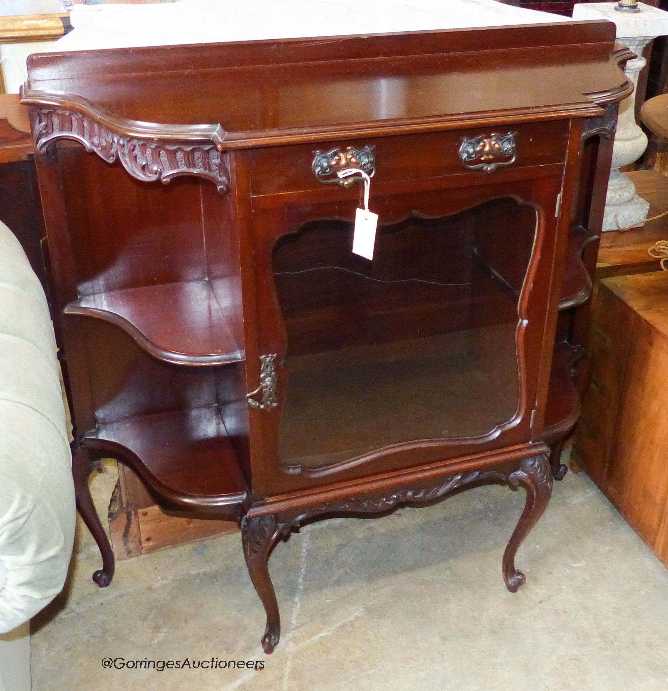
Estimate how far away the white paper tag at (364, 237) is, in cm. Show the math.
Opposite edges: (367, 209), (361, 256)
Actual span: about 5.3 cm
Span in pixels = sqrt((367 - 361)^2 + (256 - 209)^2) = 47 px
Focal length: about 810 px
Depth = focal length * actual span / span in pixels = 810 * 5.3 / 47 = 91.3 cm
